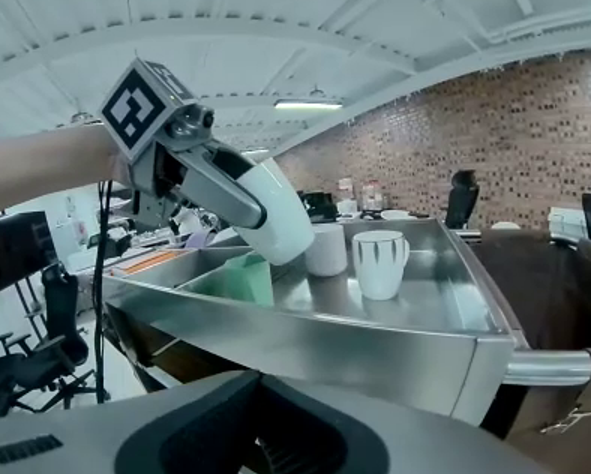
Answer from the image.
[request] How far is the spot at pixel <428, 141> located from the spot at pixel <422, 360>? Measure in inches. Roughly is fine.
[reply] 151 in.
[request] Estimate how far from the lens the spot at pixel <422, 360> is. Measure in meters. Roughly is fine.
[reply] 0.13 m.
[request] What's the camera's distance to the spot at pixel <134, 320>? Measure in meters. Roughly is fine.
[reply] 0.54 m.
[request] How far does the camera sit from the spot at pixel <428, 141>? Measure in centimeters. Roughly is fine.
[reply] 311 cm.
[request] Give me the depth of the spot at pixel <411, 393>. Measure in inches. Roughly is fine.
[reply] 5 in.
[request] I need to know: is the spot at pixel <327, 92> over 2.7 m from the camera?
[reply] Yes.
